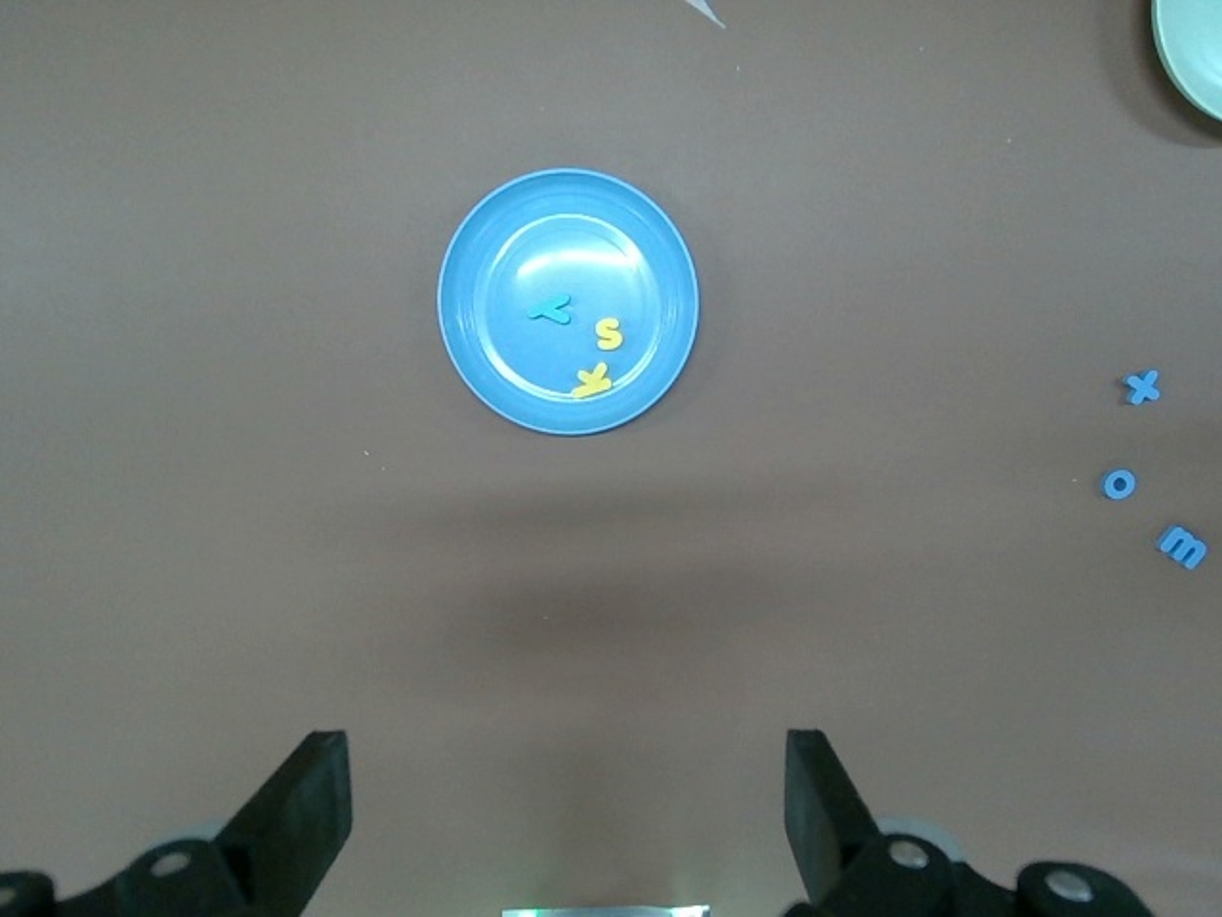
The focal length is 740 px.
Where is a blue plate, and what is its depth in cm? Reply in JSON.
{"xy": [506, 354], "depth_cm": 58.6}
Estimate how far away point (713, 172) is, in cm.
56.8
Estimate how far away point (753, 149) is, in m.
0.564
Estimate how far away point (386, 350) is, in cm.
59.3
